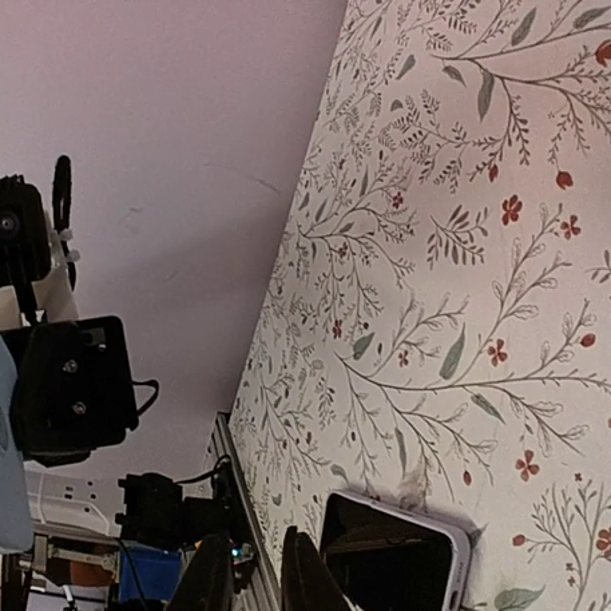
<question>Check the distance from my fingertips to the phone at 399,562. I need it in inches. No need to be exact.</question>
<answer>7 inches</answer>
